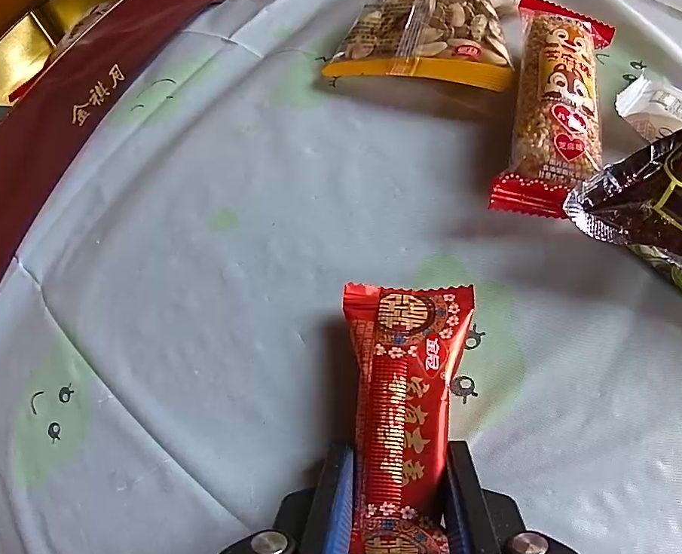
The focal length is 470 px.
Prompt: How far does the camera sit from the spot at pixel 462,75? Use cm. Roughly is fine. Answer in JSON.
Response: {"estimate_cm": 17}

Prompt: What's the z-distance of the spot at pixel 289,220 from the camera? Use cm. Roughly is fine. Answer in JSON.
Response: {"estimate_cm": 16}

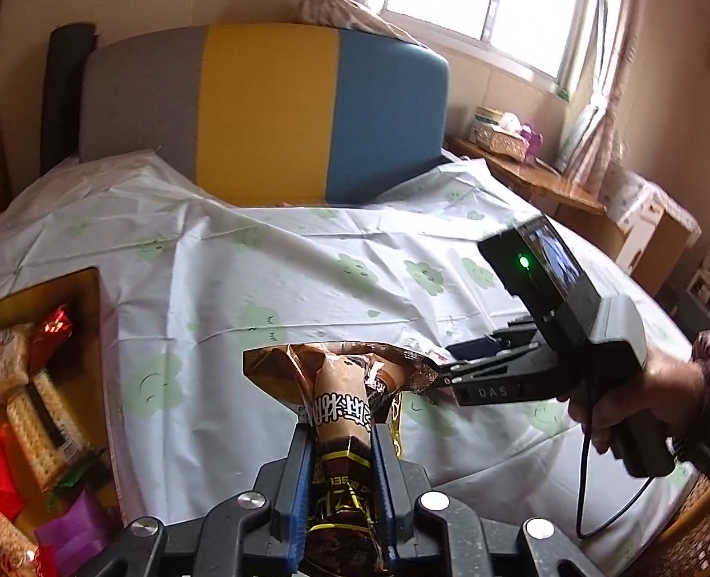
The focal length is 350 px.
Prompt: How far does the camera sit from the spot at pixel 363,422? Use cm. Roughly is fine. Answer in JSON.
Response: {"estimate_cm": 10}

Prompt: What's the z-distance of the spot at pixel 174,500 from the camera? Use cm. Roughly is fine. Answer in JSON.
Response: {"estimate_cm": 16}

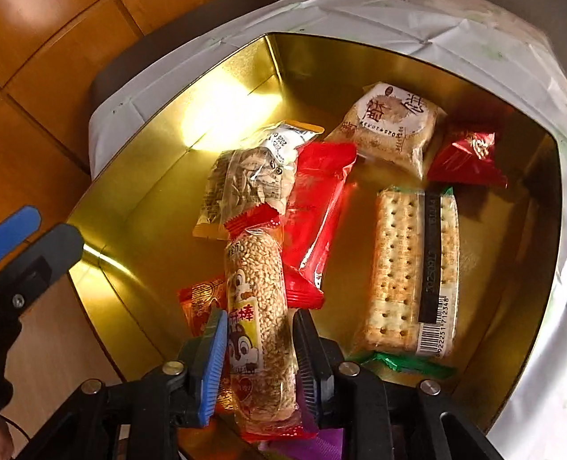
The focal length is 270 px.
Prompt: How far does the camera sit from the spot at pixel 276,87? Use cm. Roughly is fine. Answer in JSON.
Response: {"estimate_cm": 25}

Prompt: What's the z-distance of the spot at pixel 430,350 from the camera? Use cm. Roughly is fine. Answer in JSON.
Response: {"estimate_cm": 10}

